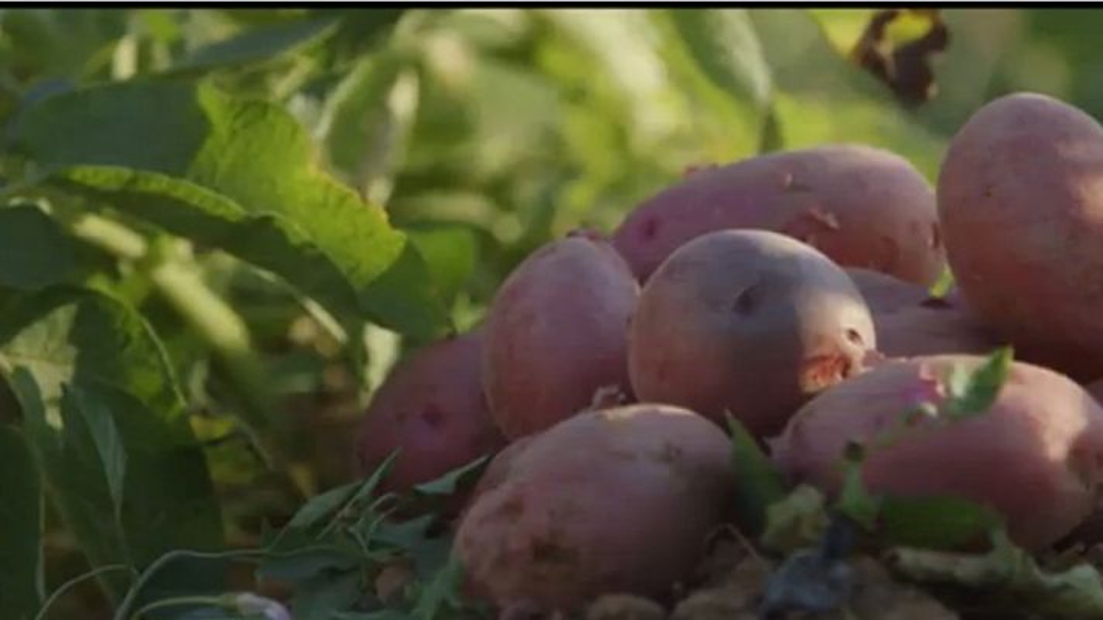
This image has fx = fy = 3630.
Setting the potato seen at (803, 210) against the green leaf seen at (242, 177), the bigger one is the green leaf.
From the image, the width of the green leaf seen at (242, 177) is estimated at 5 centimetres.
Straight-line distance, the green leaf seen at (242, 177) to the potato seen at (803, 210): 20 centimetres.
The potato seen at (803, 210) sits 103 centimetres from the camera.
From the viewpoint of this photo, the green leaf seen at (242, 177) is 113 centimetres away.
